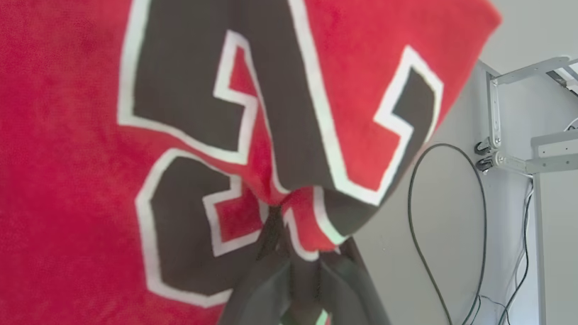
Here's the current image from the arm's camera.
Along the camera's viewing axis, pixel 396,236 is 0.730 m out.
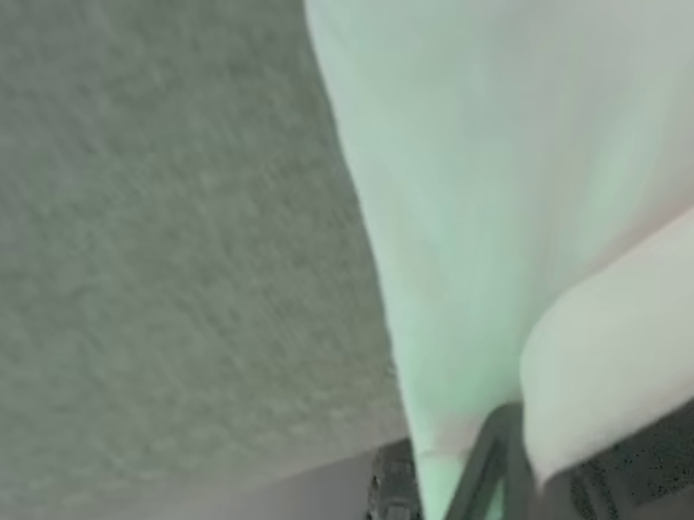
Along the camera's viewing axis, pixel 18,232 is 0.123 m out.
